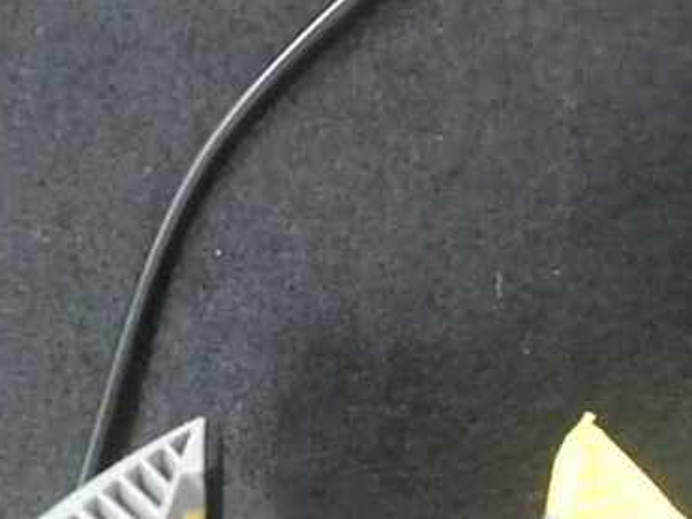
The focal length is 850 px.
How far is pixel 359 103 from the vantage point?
0.477 feet

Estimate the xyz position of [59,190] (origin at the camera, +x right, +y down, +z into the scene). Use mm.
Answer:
(-50, -12, 145)

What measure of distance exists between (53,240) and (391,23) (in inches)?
2.68

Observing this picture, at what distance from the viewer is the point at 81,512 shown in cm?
9.8

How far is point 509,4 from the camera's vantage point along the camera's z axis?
14.6cm

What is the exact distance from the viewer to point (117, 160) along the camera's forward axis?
0.478 ft

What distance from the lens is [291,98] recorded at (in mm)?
146

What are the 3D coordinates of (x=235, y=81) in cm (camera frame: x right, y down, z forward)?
(-1.9, -3.0, 14.6)

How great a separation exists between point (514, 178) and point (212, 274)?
52 millimetres

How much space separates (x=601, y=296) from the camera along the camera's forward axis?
0.469ft

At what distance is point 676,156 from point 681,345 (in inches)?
1.19

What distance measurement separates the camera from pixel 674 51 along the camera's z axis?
14.5 cm

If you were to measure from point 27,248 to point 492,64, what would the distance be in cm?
8.5

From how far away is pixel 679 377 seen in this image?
0.14m
